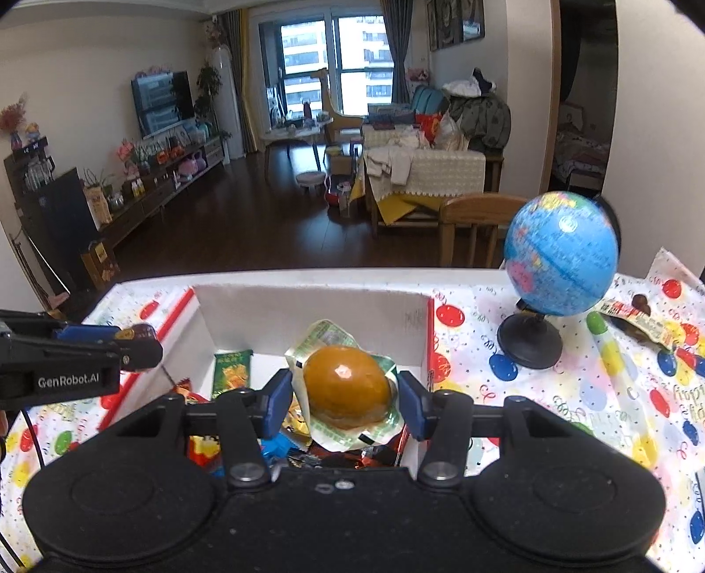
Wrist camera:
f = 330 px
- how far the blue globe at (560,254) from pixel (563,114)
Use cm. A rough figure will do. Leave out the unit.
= 481
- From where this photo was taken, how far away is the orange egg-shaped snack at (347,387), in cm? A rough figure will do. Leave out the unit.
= 13
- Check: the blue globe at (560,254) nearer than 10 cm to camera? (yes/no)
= No.
